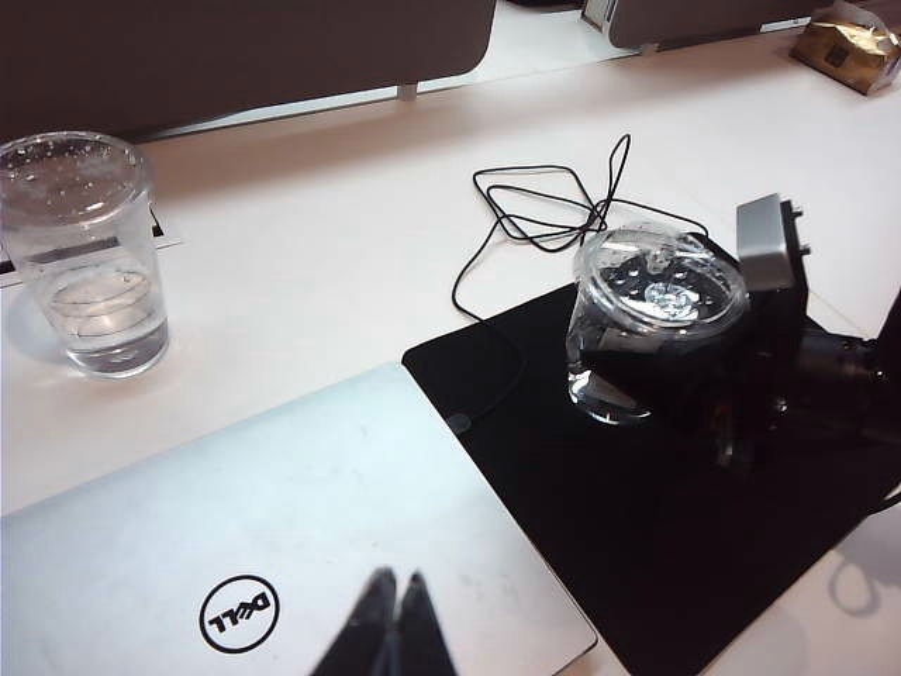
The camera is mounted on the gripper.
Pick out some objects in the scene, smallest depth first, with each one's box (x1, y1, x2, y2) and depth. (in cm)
1. silver Dell laptop: [1, 365, 597, 676], 36.7 cm
2. black mat: [403, 286, 901, 676], 42.0 cm
3. gold foil package: [791, 0, 901, 94], 93.9 cm

